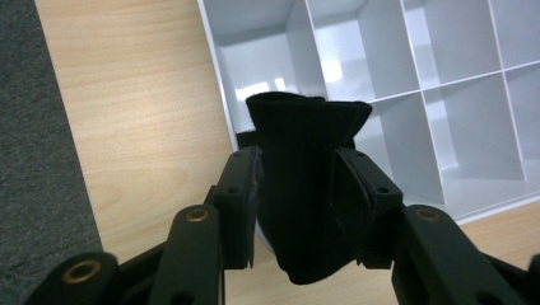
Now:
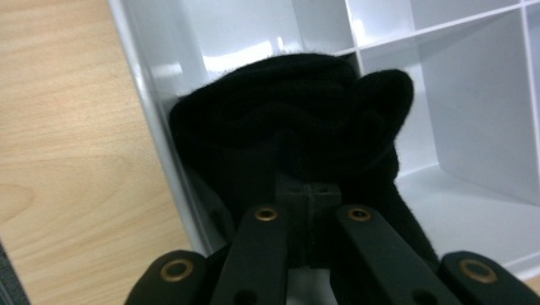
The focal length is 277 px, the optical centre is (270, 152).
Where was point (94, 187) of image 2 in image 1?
[161, 189]
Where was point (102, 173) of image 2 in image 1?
[167, 180]
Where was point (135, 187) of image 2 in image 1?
[188, 191]
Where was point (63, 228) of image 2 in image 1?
[137, 217]
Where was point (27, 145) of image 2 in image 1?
[122, 160]
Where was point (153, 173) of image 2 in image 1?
[201, 182]
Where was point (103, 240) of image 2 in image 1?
[163, 227]
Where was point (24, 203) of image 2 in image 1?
[115, 199]
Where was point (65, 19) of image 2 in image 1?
[156, 83]
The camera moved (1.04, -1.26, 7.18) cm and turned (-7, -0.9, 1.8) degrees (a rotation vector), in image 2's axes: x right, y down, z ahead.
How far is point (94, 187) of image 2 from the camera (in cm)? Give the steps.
Same point in image 1: (161, 189)
Lens distortion: small
Without the rotation = (161, 189) rotated by (7, 0.9, -1.8) degrees = (168, 158)
Disparity in x = 168 − 94 = 74 px
Pixels from centre = 168 − 270 = -102 px
Depth = (focal length × move right − pixels from centre × move ahead) ÷ disparity = (277 × 1.04 − (-102) × 7.18) ÷ 74 = (288.08 − (-732.36)) ÷ 74 = 1020.44 ÷ 74 = 13.8 cm
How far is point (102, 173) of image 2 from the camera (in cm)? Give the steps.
Same point in image 1: (167, 180)
Lens distortion: small
Without the rotation = (167, 180) rotated by (7, 0.9, -1.8) degrees = (173, 149)
Disparity in x = 173 − 102 = 71 px
Pixels from centre = 173 − 270 = -97 px
Depth = (focal length × move right − pixels from centre × move ahead) ÷ disparity = (277 × 1.04 − (-97) × 7.18) ÷ 71 = (288.08 − (-696.46)) ÷ 71 = 984.54 ÷ 71 = 13.9 cm
